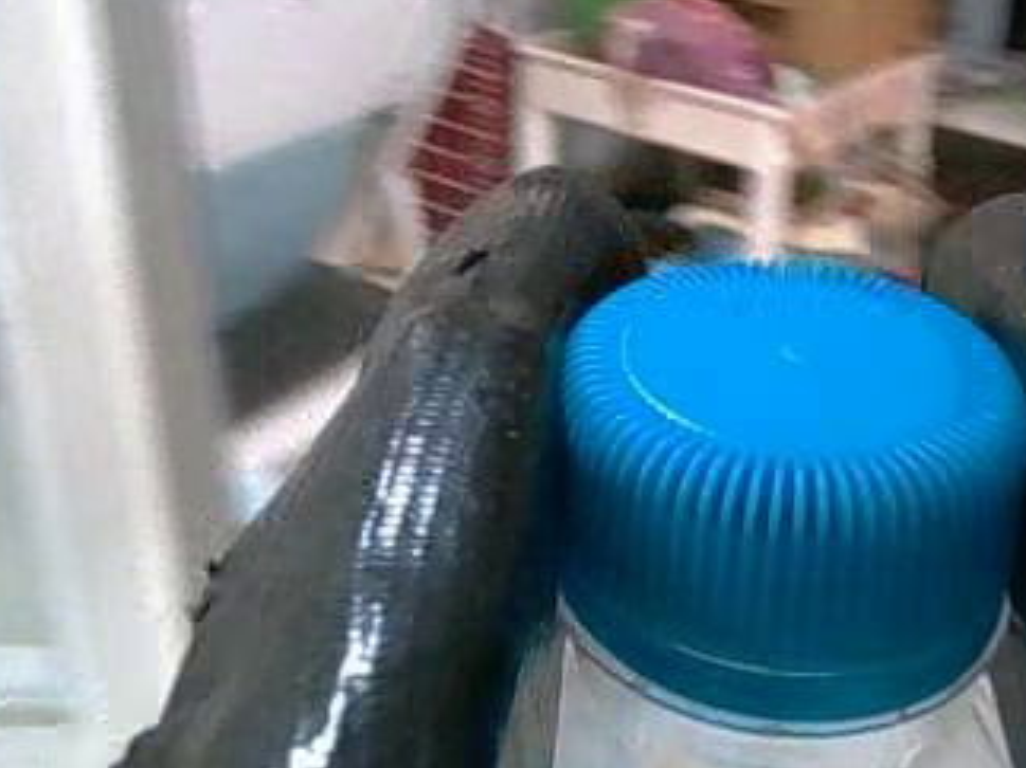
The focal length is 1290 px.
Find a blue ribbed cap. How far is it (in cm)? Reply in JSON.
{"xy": [798, 439], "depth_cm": 7.0}
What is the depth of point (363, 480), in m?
0.06
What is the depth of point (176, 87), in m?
0.67
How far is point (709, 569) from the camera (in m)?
0.07
